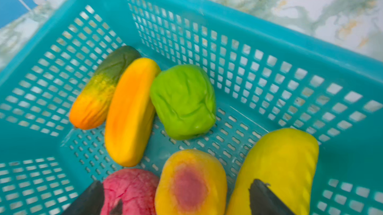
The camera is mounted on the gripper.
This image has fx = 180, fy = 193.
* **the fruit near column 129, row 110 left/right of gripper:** Left
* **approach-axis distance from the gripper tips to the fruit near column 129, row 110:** 10.9 cm
